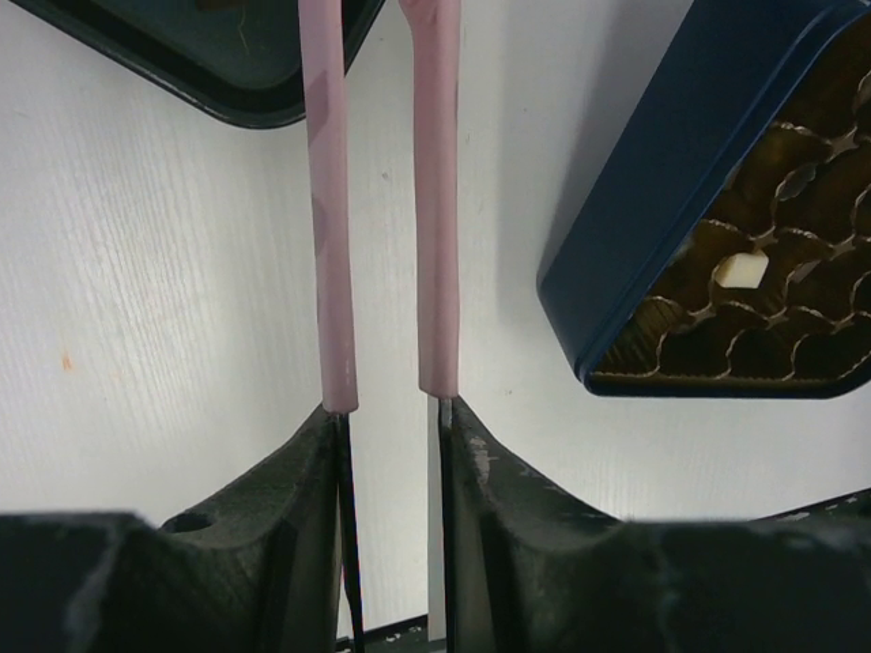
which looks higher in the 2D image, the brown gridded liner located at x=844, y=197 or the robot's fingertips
The brown gridded liner located at x=844, y=197 is higher in the 2D image.
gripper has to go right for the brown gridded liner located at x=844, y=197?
yes
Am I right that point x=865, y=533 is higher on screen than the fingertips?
No.
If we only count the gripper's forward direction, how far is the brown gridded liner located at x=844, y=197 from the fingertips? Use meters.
Around 0.130 m forward.
